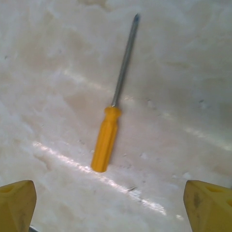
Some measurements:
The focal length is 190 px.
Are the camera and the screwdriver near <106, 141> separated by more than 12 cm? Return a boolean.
True
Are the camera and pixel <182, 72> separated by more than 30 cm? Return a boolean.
False
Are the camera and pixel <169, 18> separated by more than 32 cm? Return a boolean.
False
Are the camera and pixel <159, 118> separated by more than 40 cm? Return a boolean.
False
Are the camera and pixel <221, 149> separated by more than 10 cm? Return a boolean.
True
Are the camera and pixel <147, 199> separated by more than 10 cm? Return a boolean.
True
